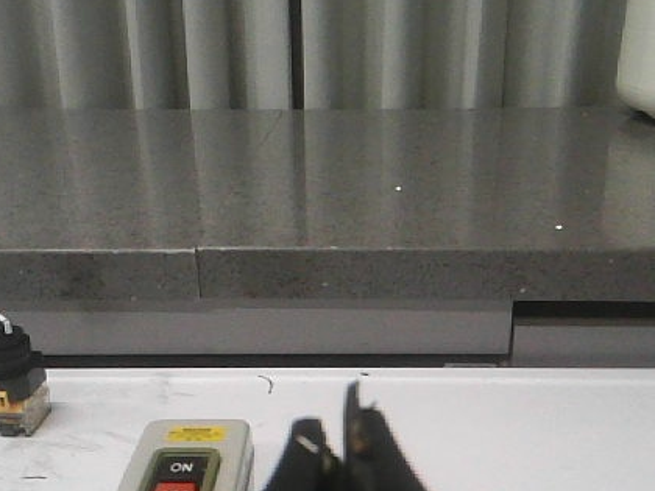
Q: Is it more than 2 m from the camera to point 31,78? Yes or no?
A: no
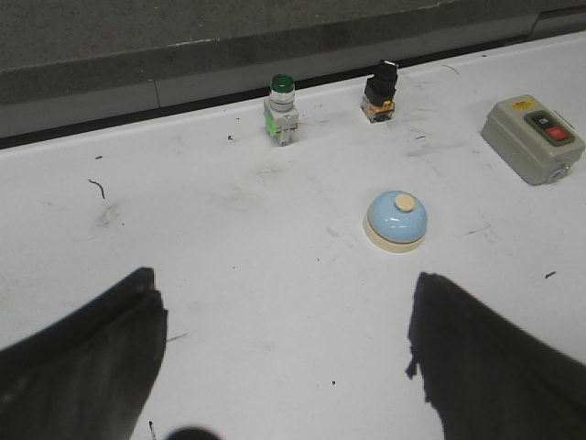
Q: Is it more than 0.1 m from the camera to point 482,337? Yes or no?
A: no
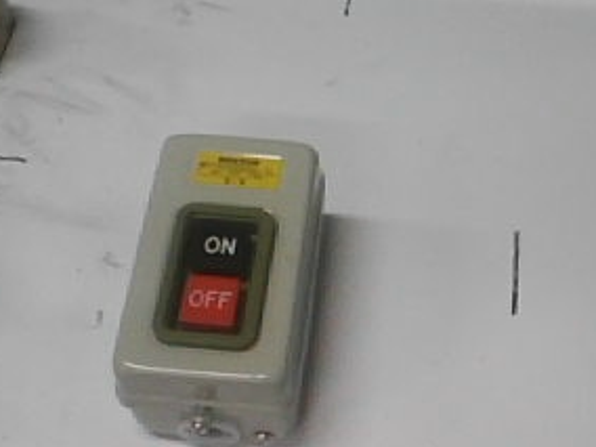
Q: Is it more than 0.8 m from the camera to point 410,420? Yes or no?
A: no
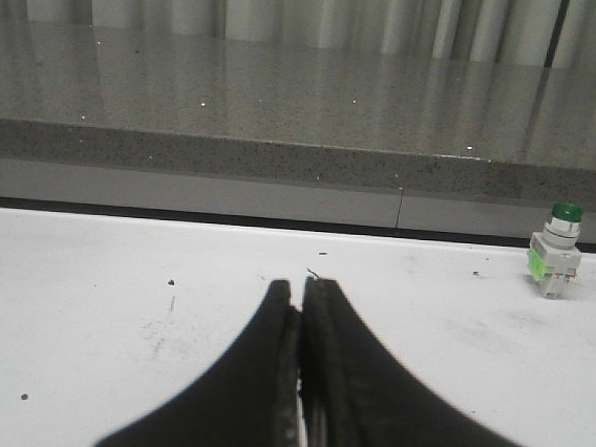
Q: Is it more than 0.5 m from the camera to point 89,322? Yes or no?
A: no
